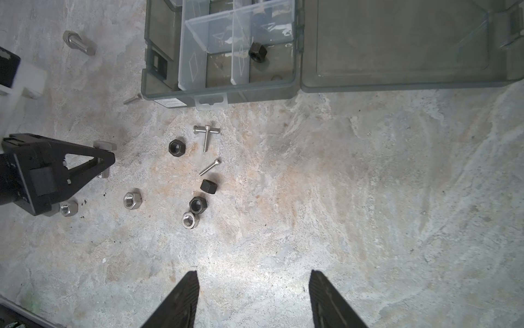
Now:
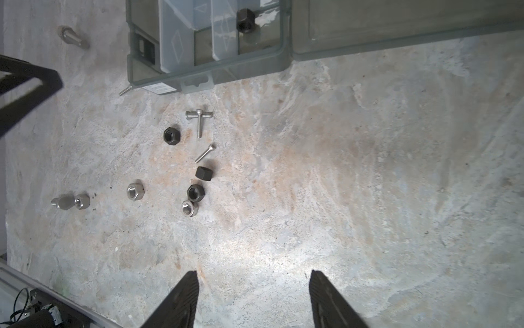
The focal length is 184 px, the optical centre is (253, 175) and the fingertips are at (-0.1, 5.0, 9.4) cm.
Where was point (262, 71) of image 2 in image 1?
[271, 97]
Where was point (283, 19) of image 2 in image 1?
[296, 57]
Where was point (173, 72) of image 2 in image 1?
[189, 90]
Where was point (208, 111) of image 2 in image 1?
[216, 127]
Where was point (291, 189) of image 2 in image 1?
[292, 206]
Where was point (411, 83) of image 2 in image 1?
[398, 120]
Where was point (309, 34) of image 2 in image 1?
[316, 71]
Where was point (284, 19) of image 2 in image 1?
[297, 57]
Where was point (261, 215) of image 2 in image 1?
[262, 229]
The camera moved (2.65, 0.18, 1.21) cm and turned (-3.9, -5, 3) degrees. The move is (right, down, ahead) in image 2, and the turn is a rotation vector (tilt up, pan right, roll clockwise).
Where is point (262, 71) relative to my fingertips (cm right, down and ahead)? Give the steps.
Same point in image 1: (271, 97)
Lens distortion: small
Corrected for the turn = (271, 97) rotated by (3.9, 5, -3) degrees = (284, 79)
Parallax in x = 284 - 262 = 22 px
Pixels from centre = 284 - 253 = 31 px
Depth = (focal length * move right - pixels from centre * move ahead) / parallax = (184 * 2.65 - 31 * 1.21) / 22 = (487.6 - 37.51) / 22 = 450.09 / 22 = 20.5 cm
Right of the camera ~ 1.1 cm
Down from the camera ~ -10.9 cm
Offset = (right, down, depth) - fingertips = (1.1, -10.9, 20.5) - (-0.1, 5.0, 9.4) = (1.2, -15.9, 11.1) cm
Would closing now pinch that exact spot? no
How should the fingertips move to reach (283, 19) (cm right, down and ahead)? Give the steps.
Same point in image 1: (296, 57)
Lens distortion: small
Corrected for the turn = (296, 57) rotated by (3.9, 5, -3) degrees = (309, 33)
Parallax in x = 309 - 283 = 26 px
Pixels from centre = 309 - 253 = 56 px
Depth = (focal length * move right - pixels from centre * move ahead) / parallax = (184 * 2.65 - 56 * 1.21) / 26 = (487.6 - 67.76) / 26 = 419.84 / 26 = 16.1 cm
Right of the camera ~ 2.7 cm
Down from the camera ~ -12.8 cm
Offset = (right, down, depth) - fingertips = (2.7, -12.8, 16.1) - (-0.1, 5.0, 9.4) = (2.8, -17.8, 6.7) cm
Would closing now pinch that exact spot? no
